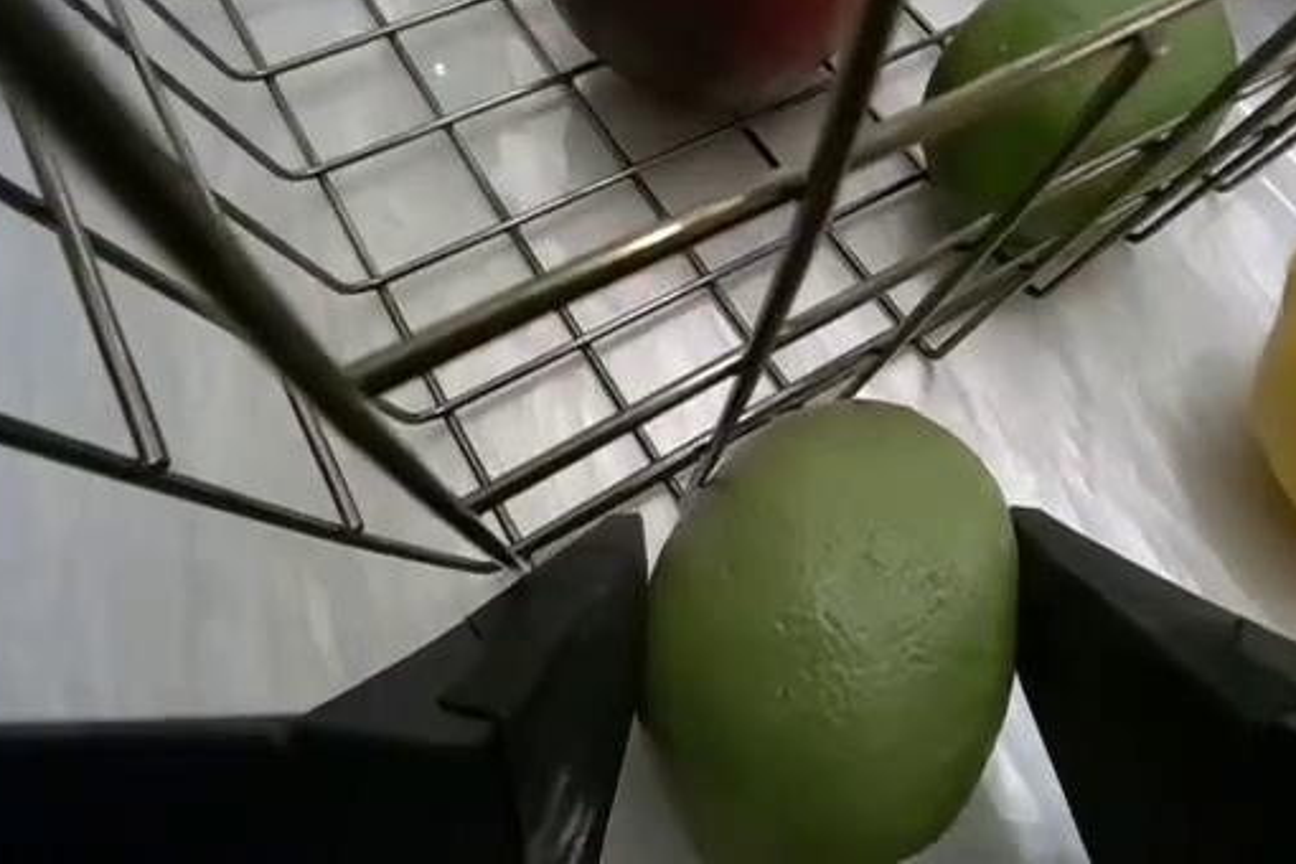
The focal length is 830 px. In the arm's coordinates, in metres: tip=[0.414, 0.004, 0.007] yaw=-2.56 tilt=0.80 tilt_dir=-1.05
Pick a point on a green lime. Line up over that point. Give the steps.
Green lime: at (829, 621)
Spot straight below the gripper: (827, 551)
Error right in the image ~ -0.003 m
Error up in the image ~ -0.014 m
Image right, in the arm's axes = (cos(yaw), sin(yaw)) = (cos(-2.56), sin(-2.56)) = (-0.836, -0.549)
Image up, in the arm's axes = (-sin(yaw), cos(yaw)) = (0.549, -0.836)
Move = error right * image right + error up * image up = -0.003 * (-0.836, -0.549) + (-0.014) * (0.549, -0.836) = (-0.005, 0.013) m
New position = tip + move = (0.414, 0.004) + (-0.005, 0.013) = (0.409, 0.017) m
Length of the move = sqrt((-0.005)**2 + 0.013**2) = 0.014 m
Lined up before moving (within 0.02 m)? 0.014 < 0.02, so yes
